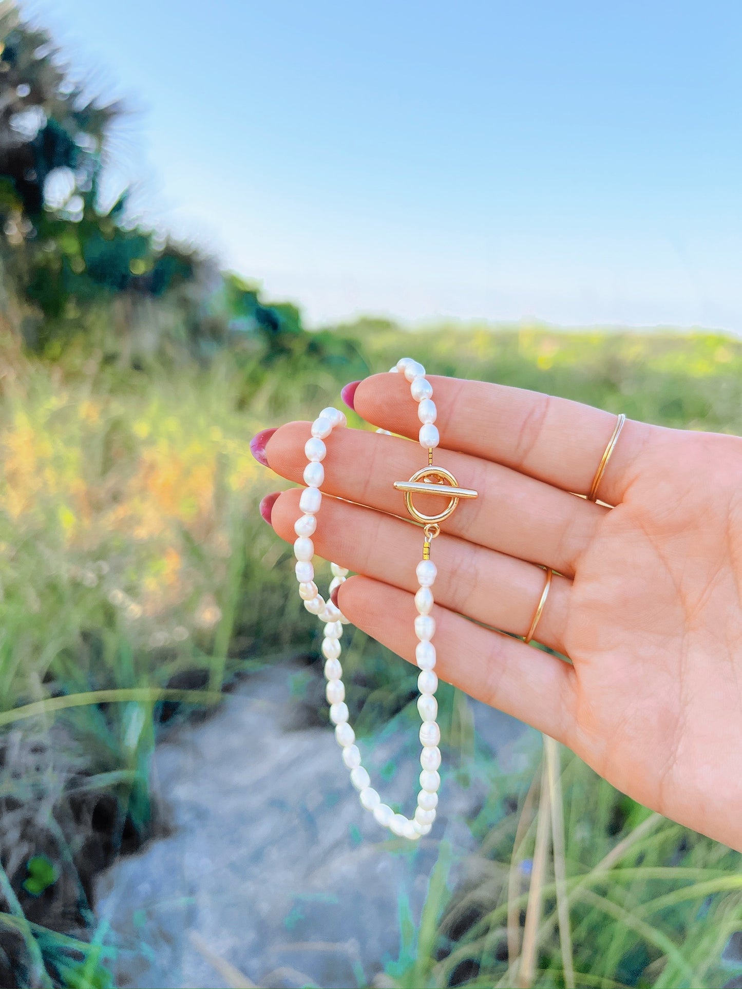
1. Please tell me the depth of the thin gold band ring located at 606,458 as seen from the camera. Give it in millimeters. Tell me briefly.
Approximately 191 mm.
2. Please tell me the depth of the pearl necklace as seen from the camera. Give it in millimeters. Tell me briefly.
Approximately 186 mm.
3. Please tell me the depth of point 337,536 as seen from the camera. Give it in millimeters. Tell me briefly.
Approximately 194 mm.
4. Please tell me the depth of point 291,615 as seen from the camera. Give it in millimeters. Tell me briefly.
Approximately 260 mm.
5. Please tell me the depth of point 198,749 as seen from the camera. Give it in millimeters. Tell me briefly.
Approximately 229 mm.
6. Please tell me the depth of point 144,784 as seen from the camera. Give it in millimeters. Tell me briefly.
Approximately 211 mm.
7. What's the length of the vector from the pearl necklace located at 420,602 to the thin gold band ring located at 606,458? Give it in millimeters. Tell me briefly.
It's about 54 mm.
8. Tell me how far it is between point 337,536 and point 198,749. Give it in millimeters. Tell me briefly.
Somewhere around 80 mm.
